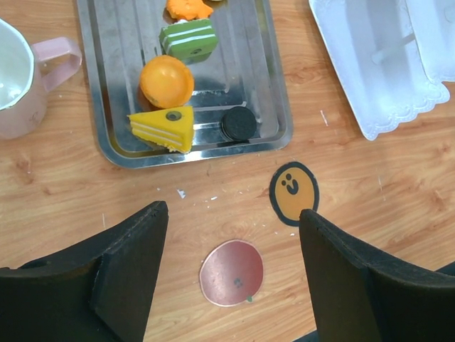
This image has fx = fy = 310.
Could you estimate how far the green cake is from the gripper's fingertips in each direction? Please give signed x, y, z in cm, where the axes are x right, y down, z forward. (-5.6, -18.2, 22.1)
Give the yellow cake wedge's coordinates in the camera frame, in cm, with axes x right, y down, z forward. (-7.8, -5.2, 33.5)
